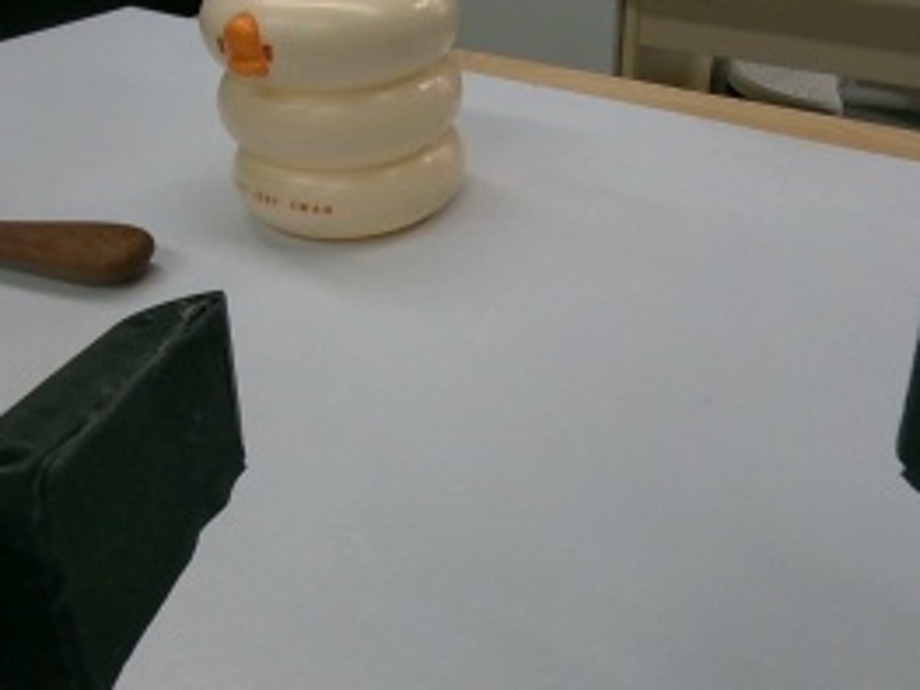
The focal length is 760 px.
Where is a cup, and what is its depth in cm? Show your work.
Pixel: (334, 96)
Edge pixels: (222, 103), (460, 91)
Apparent span = √((460 - 222)² + (103 - 91)²) = 238 px
Actual span ≈ 9.4 cm
Distance from the camera = focal length × actual span / apparent span = 760 × 9.4 / 238 = 30.0 cm
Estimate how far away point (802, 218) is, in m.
0.331
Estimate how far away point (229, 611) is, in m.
0.179
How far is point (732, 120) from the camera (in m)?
0.480
